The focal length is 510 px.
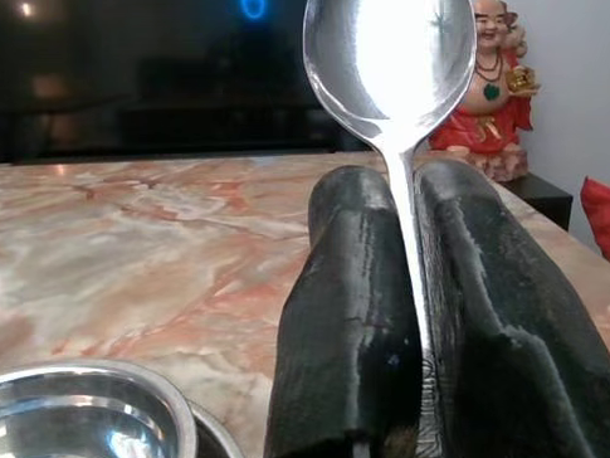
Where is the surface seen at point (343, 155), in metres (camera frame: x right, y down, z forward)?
(0.070, -0.131, 0.896)

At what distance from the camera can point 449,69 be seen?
0.111 m

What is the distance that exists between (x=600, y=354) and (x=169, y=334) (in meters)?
0.343

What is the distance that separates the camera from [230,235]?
0.551 meters

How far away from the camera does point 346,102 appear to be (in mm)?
117

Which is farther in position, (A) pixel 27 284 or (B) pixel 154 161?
(B) pixel 154 161

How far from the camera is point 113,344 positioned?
36.5 centimetres

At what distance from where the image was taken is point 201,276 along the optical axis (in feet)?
1.512

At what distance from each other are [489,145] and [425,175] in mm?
1230

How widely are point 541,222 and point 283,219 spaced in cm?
30.7

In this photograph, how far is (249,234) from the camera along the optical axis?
0.552m

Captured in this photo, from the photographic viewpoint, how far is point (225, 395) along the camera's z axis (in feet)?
1.005

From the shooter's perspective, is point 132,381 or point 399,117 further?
point 132,381

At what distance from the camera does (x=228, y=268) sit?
47.6 cm

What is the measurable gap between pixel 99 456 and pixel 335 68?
0.659ft

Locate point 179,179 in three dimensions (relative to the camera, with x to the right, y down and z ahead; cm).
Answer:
(-19.1, -7.7, 79.5)

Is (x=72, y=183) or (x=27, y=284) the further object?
(x=72, y=183)

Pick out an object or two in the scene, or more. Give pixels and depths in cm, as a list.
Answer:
- spoon (391, 32): 11.2 cm
